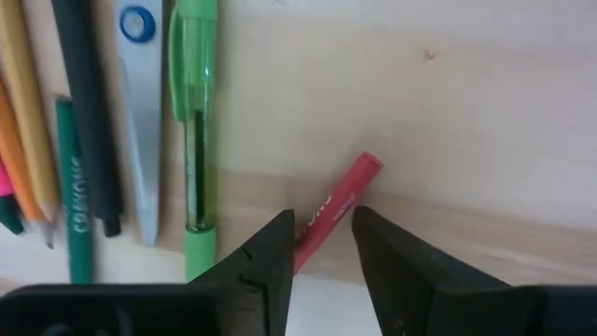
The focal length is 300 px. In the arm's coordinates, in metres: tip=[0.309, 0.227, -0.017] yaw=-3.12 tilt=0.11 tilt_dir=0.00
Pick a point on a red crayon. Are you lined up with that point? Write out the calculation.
Red crayon: at (340, 202)
Spot straight below the gripper: (328, 221)
Error right in the picture ≈ 0.003 m
Error up in the picture ≈ 0.013 m
Picture right, in the arm's axes = (cos(yaw), sin(yaw)) = (cos(-3.12), sin(-3.12)) = (-1.000, -0.022)
Picture up, in the arm's axes = (-sin(yaw), cos(yaw)) = (0.022, -1.000)
Move = error right × picture right + error up × picture up = 0.003 × (-1.000, -0.022) + 0.013 × (0.022, -1.000) = (-0.003, -0.013) m
Target = tip + move = (0.309, 0.227) + (-0.003, -0.013) = (0.306, 0.214) m
Length of the move = √((-0.003)² + (-0.013)²) = 0.013 m
Lined up (within 0.02 m)? 0.013 < 0.02, so yes
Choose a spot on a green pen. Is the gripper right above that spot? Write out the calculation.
Green pen: at (195, 121)
Spot straight below the gripper: (328, 221)
Error right in the picture ≈ -0.043 m
Error up in the picture ≈ 0.037 m
Picture right, in the arm's axes = (cos(yaw), sin(yaw)) = (cos(-3.12), sin(-3.12)) = (-1.000, -0.022)
Picture up, in the arm's axes = (-sin(yaw), cos(yaw)) = (0.022, -1.000)
Move = error right × picture right + error up × picture up = -0.043 × (-1.000, -0.022) + 0.037 × (0.022, -1.000) = (0.044, -0.036) m
Target = tip + move = (0.309, 0.227) + (0.044, -0.036) = (0.353, 0.191) m
Length of the move = √(0.044² + (-0.036)²) = 0.057 m
Lined up (within 0.02 m)? 0.057 ≥ 0.02, so no
